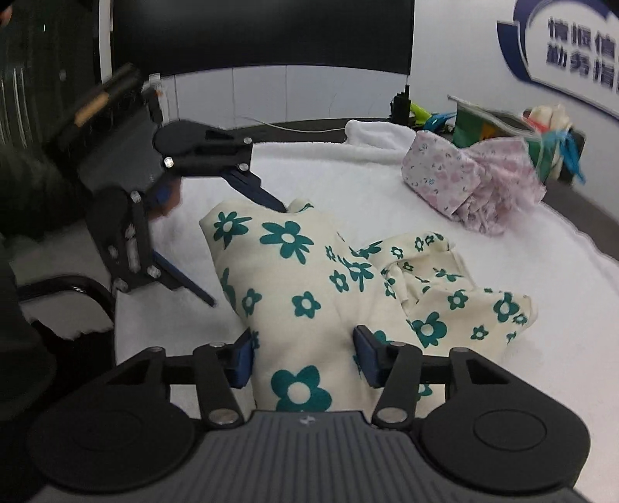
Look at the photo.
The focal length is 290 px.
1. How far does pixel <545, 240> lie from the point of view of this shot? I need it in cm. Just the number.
33.0
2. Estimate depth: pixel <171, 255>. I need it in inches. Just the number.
11.2
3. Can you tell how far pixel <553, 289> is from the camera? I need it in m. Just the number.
0.250
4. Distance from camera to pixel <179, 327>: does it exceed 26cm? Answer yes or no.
No.
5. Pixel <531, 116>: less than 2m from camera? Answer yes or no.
Yes.
